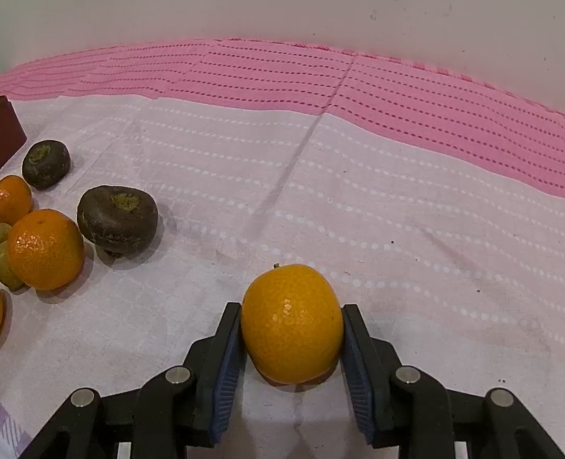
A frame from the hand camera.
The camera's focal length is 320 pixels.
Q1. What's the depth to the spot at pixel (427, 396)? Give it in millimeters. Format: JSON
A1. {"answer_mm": 66}

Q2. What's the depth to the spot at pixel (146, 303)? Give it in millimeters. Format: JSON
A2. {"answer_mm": 132}

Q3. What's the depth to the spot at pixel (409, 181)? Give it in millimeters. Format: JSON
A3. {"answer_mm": 179}

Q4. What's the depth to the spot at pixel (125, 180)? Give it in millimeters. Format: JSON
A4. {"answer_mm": 183}

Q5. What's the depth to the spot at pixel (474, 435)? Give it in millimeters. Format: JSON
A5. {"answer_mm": 60}

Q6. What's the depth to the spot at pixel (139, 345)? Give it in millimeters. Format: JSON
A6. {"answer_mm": 119}

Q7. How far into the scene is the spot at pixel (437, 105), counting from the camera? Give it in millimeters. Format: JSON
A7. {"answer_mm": 235}

